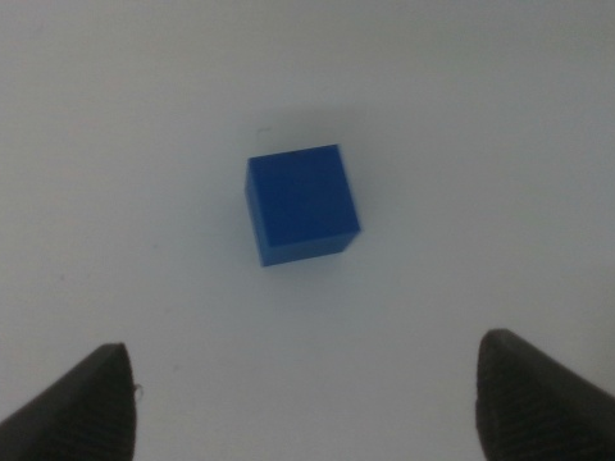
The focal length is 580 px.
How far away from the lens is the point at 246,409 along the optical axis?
32.2 cm

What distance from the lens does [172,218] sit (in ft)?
1.138

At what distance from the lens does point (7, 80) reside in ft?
1.169

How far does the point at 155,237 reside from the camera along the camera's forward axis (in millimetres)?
342

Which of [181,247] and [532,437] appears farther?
[181,247]

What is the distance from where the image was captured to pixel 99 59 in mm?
370

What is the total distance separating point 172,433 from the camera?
31.3 cm

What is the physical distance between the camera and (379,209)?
37.0 centimetres

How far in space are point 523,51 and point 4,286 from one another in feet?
1.233

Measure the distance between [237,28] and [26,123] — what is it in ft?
0.489

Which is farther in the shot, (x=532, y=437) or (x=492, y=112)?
(x=492, y=112)

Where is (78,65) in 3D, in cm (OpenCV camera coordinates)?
(-14.5, -10.5, 36.7)

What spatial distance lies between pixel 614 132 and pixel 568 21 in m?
0.093

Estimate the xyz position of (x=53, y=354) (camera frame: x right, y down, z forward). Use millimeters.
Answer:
(-139, 67, 314)

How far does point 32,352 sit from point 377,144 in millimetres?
241

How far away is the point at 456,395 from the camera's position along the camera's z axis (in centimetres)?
34.4

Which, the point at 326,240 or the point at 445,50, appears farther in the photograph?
the point at 445,50

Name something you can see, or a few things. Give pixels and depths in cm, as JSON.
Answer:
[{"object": "blue cube", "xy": [303, 204], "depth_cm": 30.8}]
